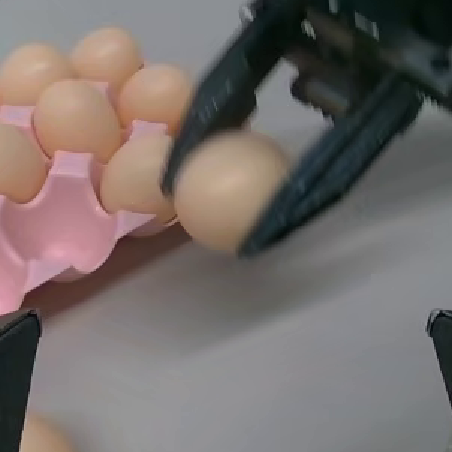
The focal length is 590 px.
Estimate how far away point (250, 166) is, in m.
0.185
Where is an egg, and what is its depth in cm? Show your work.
Position in the image: (228, 181)
Endpoints: (190, 236), (260, 133)
Size in pixels = sqrt((260 - 190)^2 + (236 - 133)^2) = 125 px
True size ≈ 4.1 cm
Distance from the camera = focal length * true size / size in pixels = 590 * 4.1 / 125 = 19.4 cm
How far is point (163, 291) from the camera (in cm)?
26.7
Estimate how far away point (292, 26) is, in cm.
21.2
